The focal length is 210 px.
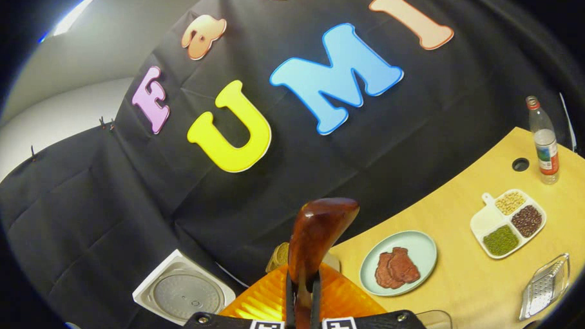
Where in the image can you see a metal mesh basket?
(544, 285)

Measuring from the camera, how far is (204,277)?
0.416 m

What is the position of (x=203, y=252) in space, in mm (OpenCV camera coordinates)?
(-522, 567, 1013)

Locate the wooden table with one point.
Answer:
(466, 288)

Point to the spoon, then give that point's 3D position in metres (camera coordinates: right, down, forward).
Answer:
[320, 227], at (0.012, 0.032, 0.088)

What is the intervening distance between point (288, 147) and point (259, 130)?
0.405 ft

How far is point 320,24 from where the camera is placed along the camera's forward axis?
53.4 centimetres

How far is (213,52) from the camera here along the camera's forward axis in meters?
0.666

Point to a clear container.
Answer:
(437, 324)

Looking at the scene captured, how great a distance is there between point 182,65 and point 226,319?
969 mm

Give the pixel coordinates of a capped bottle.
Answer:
(544, 141)

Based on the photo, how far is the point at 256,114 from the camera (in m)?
0.694

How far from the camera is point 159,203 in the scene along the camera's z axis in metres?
0.915

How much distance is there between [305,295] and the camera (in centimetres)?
9.4

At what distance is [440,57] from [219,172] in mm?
938

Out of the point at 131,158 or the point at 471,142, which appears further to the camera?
the point at 131,158

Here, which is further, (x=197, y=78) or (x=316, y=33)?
(x=197, y=78)

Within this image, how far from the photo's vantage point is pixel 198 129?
2.484 ft

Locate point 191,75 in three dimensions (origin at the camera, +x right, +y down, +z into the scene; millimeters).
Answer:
(-421, -423, 713)

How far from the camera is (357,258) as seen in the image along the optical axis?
551 mm

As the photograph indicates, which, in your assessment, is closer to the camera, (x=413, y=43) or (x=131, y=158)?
(x=413, y=43)

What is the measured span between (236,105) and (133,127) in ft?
2.178

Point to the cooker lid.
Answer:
(184, 295)
